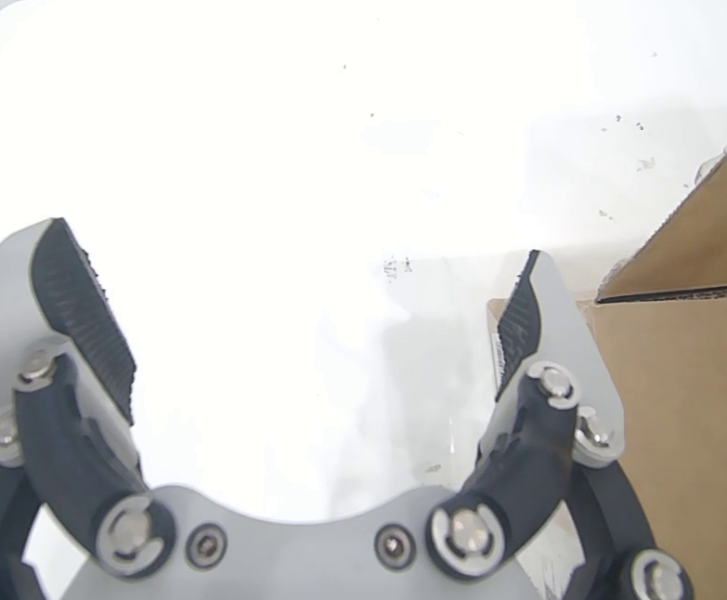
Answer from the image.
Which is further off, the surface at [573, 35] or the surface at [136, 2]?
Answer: The surface at [573, 35].
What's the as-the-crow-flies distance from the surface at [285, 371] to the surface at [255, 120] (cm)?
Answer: 22.8 centimeters.
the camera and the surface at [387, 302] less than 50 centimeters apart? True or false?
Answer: True.
